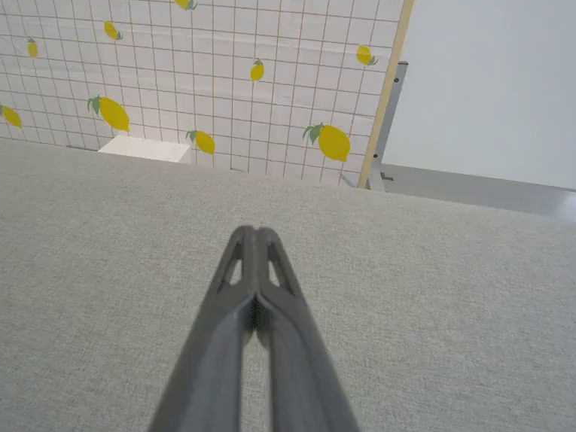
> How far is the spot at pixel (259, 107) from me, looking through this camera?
92.5 centimeters
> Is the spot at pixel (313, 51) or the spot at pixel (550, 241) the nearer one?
The spot at pixel (550, 241)
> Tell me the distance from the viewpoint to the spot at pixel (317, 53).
83.8 centimeters
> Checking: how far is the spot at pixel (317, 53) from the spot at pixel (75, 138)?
73.2 centimeters
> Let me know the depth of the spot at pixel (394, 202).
44.5 centimeters
